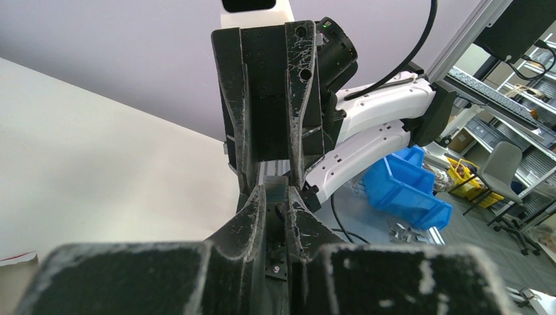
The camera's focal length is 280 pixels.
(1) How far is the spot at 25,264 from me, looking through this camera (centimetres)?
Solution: In this image, the depth of the spot at 25,264 is roughly 34.7 centimetres.
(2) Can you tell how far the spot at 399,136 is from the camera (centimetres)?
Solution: Seen from the camera, the spot at 399,136 lies at a depth of 46.9 centimetres.
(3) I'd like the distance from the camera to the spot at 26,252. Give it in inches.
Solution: Relative to the camera, the spot at 26,252 sits at a depth of 14.2 inches.
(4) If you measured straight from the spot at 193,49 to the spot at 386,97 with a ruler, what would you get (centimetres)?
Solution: The spot at 386,97 lies at a distance from the spot at 193,49 of about 47.8 centimetres.
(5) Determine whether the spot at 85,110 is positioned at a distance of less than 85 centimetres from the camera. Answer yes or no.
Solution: yes
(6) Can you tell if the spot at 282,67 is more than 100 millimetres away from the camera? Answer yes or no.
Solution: yes
